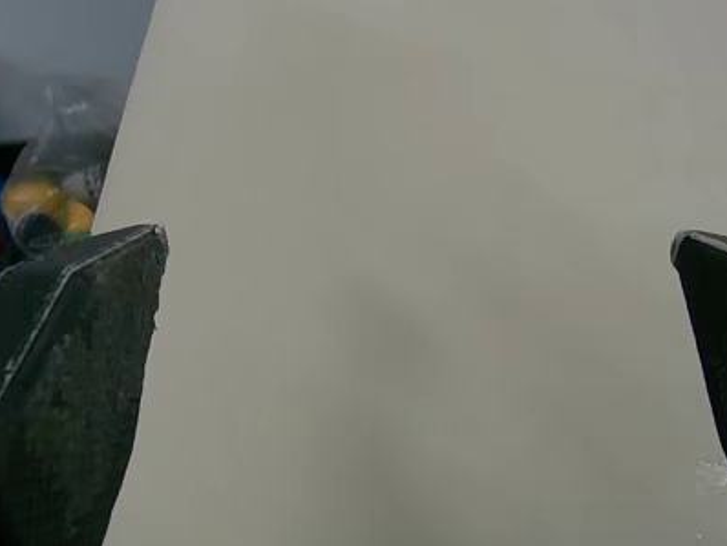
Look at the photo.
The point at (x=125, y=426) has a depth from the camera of 0.082 metres.
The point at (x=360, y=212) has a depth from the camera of 0.201 metres.
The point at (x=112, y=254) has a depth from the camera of 0.082 metres.
